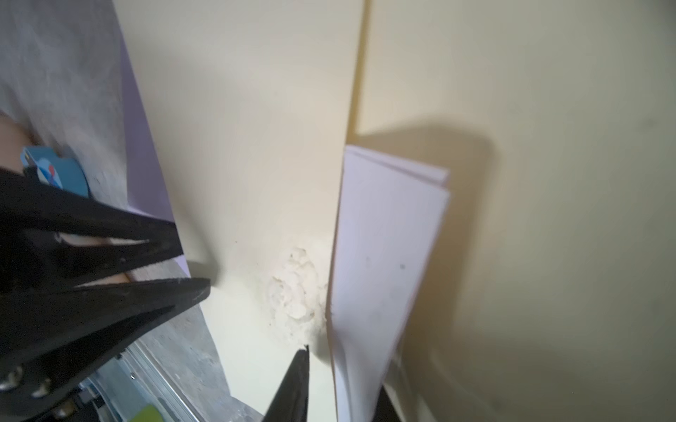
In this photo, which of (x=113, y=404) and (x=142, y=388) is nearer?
(x=142, y=388)

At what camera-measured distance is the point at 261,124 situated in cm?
7.4

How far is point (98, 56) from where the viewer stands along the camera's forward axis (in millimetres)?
124

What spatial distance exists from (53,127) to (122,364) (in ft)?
1.044

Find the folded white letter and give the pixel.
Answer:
[384, 237]

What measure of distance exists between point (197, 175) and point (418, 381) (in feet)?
0.381

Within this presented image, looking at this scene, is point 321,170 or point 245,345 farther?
point 245,345

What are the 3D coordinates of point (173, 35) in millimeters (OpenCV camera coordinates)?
(-53, -62, 82)

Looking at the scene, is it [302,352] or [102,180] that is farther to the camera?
[102,180]

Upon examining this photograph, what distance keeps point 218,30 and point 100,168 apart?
169 millimetres

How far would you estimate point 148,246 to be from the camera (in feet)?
0.392

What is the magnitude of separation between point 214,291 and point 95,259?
0.058 m

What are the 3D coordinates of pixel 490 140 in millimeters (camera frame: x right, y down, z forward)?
(31, -15, 44)

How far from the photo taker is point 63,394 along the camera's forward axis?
0.099 m

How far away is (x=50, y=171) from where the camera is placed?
0.186m

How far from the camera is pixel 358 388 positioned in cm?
7.5

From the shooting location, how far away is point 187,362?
213mm

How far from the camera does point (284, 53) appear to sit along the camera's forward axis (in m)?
0.060
